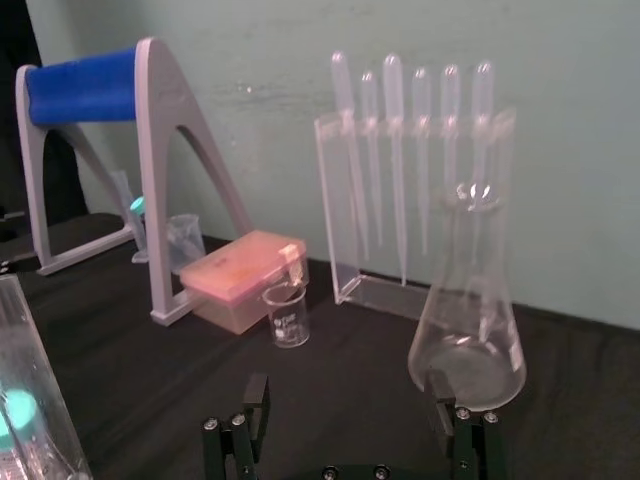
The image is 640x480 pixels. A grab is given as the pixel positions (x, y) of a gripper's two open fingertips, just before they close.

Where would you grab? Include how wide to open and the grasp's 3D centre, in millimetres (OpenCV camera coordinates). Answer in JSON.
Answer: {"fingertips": [[258, 326], [320, 312]], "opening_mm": 60, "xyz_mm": [-33, 70, 376]}

